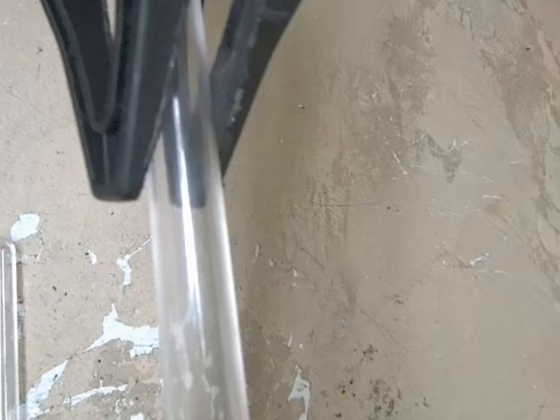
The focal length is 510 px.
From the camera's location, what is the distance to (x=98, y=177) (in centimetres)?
9.7

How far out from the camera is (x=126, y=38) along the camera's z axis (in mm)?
88

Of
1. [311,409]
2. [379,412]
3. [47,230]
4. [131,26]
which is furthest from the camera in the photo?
[379,412]

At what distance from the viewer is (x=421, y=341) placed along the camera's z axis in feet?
1.330

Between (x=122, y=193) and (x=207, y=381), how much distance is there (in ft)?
0.117

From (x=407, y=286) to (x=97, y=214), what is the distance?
0.792 ft

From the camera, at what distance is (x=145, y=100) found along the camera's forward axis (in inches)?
3.52

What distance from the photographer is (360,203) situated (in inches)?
15.41

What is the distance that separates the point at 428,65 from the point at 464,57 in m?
0.048

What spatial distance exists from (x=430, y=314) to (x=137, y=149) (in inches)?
14.34

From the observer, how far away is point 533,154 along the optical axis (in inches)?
20.16

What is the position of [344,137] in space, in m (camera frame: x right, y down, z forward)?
(0.047, -0.052, 0.392)

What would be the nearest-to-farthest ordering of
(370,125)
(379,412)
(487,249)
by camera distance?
(379,412) → (370,125) → (487,249)

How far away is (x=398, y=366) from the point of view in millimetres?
391

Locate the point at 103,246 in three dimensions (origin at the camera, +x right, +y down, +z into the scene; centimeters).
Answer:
(-10.3, 2.0, 28.7)

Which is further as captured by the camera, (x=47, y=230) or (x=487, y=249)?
(x=487, y=249)

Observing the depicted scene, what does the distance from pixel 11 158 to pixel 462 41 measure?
395mm

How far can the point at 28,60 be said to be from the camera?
277 millimetres

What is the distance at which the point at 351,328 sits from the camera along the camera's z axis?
1.222ft

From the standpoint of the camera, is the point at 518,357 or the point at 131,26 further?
the point at 518,357

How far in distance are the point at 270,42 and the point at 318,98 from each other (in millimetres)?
286

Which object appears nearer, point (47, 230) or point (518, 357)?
point (47, 230)

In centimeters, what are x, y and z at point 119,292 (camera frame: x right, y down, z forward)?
(-9.4, 4.5, 28.9)
